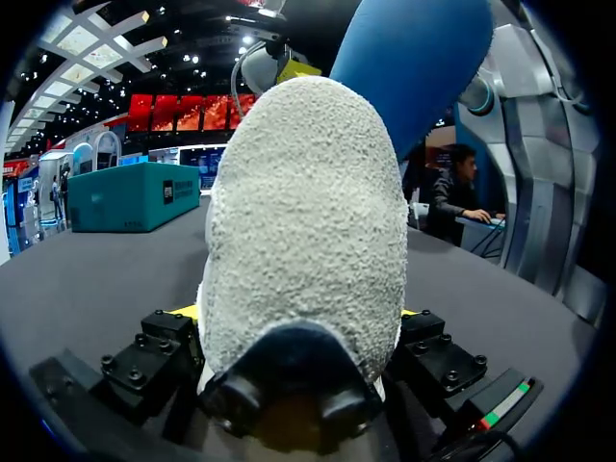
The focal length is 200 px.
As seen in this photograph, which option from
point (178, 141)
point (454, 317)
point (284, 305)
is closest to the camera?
point (284, 305)

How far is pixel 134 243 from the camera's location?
0.862 feet

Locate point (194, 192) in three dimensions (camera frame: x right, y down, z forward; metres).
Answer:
(-0.355, -0.128, 0.605)

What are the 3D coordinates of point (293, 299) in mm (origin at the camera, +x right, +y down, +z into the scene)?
(-2, 17, 47)

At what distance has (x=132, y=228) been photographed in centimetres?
31.0

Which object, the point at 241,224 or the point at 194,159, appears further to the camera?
the point at 194,159

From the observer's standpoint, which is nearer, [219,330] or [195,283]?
[219,330]

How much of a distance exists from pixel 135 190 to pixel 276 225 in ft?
1.342

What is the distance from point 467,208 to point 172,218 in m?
1.690

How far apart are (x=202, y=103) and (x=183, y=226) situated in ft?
18.849

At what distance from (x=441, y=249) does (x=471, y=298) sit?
180 millimetres

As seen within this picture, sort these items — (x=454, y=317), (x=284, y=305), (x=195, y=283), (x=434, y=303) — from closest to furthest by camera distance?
(x=284, y=305) → (x=454, y=317) → (x=434, y=303) → (x=195, y=283)

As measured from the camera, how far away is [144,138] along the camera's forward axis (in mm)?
3976

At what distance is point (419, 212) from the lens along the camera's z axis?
1.596 metres

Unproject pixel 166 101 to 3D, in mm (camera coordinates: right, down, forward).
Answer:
(-3731, -3553, 3826)

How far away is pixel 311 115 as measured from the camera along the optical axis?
5.0cm

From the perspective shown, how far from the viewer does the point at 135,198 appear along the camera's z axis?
298mm

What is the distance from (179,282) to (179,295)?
0.97 inches

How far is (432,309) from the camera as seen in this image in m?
0.145

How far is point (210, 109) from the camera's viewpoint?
441.7 centimetres

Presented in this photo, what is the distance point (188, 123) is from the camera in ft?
14.215

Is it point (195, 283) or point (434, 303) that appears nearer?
point (434, 303)

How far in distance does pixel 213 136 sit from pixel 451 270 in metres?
5.751
